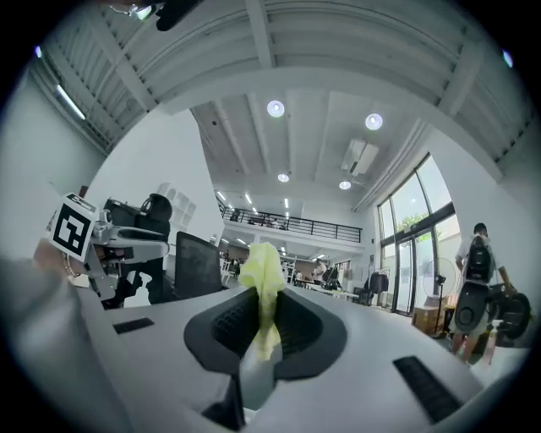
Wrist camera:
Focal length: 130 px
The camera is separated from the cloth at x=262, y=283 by 93 millimeters.
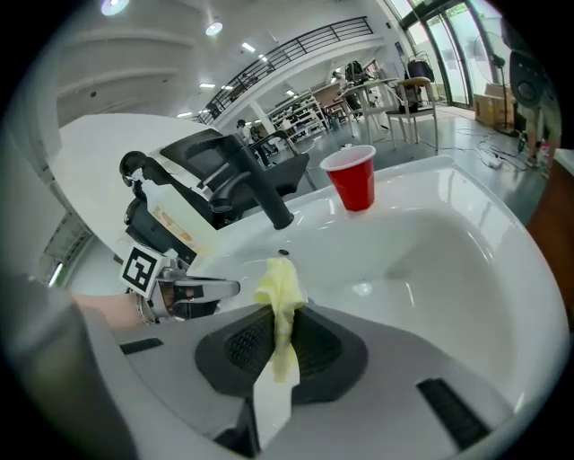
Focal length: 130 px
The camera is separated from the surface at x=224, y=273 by 349 millimeters.
